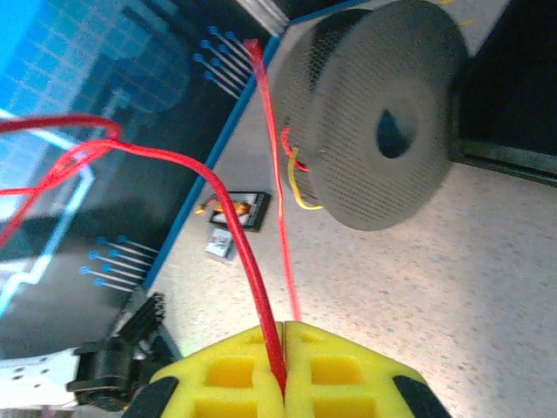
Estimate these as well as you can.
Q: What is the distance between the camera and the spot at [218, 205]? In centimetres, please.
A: 65.0 cm
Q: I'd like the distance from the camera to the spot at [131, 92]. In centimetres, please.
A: 71.1 cm
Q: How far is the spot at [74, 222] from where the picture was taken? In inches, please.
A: 27.9 in
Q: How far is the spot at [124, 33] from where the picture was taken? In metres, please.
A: 0.679 m
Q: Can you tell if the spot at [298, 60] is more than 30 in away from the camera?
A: no
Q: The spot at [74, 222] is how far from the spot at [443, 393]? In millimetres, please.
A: 722 mm
